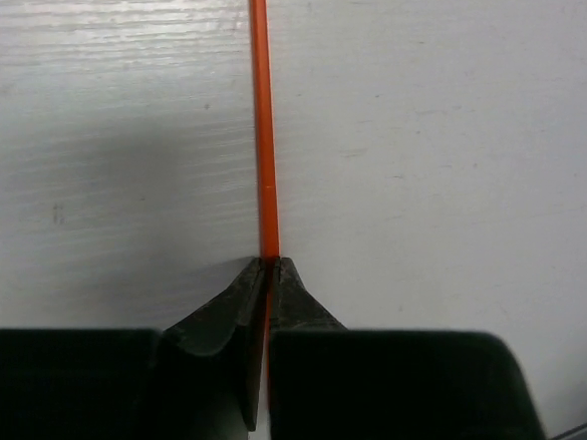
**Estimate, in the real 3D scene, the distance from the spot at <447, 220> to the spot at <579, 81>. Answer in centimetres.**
I get 7.9 centimetres.

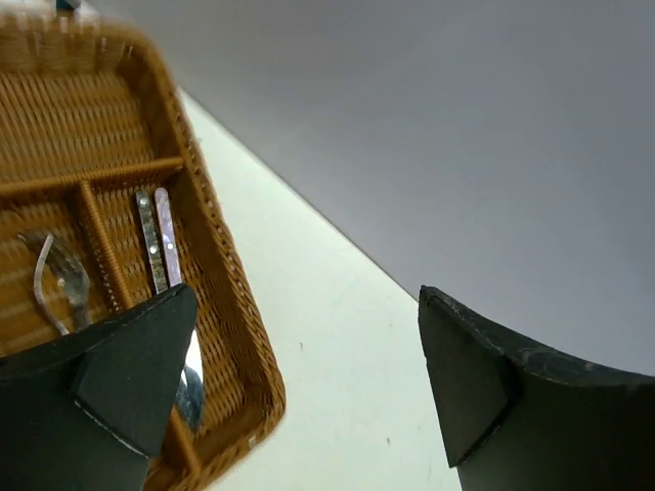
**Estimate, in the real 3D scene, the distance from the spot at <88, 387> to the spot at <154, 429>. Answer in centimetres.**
I get 3.9 centimetres.

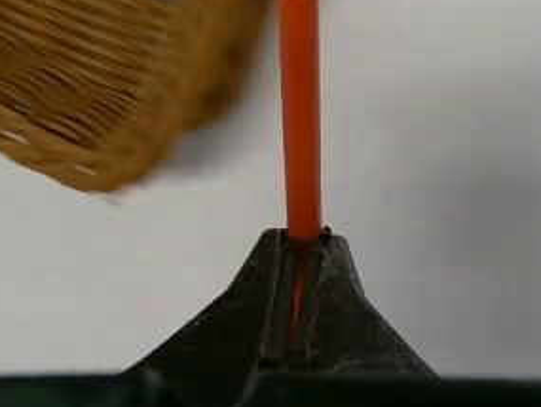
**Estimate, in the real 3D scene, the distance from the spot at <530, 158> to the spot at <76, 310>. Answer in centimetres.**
I get 21.9 centimetres.

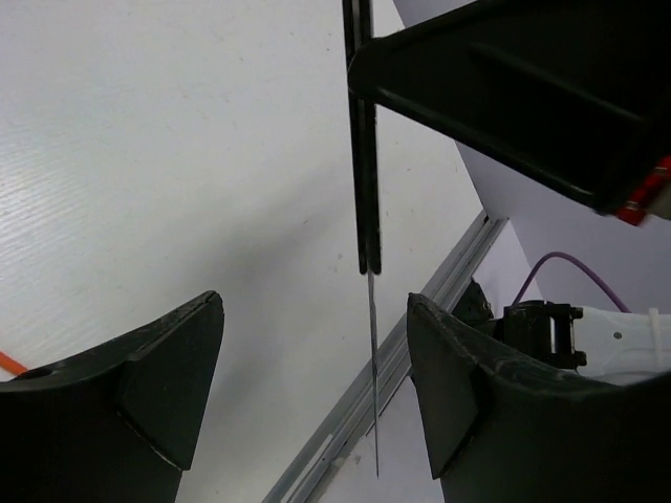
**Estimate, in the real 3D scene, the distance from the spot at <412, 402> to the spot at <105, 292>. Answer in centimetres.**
I get 33.3 centimetres.

